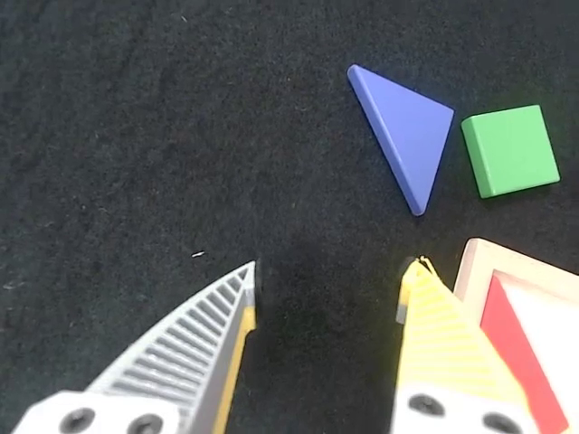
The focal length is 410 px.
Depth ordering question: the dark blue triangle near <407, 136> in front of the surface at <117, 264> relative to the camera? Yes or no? No.
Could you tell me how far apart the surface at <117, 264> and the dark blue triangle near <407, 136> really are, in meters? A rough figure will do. About 0.12 meters, straight-line.
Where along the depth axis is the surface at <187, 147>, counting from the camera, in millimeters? The camera is 155 millimeters from the surface at <187, 147>.
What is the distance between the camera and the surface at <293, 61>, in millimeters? I'd say 168 millimeters.
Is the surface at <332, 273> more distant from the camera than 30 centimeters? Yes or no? No.
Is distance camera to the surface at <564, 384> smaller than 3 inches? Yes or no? No.
